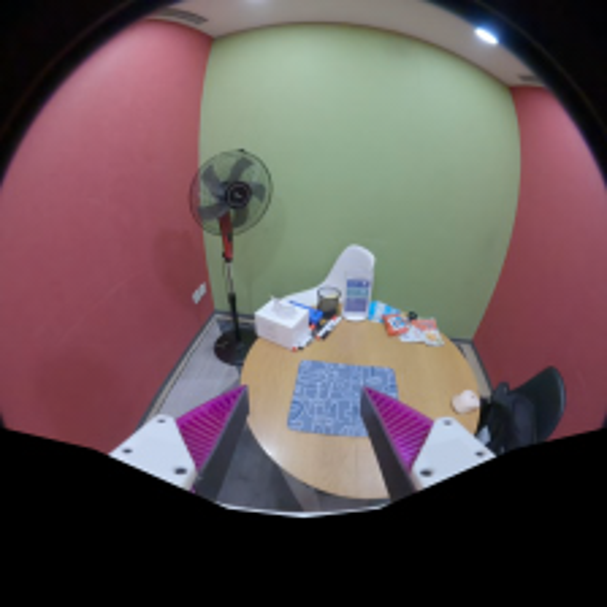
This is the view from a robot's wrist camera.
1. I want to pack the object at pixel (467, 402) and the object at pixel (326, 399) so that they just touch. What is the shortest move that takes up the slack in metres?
0.182 metres
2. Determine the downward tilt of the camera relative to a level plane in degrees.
33°
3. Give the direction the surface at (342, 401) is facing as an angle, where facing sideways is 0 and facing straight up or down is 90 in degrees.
90°
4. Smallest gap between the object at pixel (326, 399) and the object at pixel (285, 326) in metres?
0.066 metres
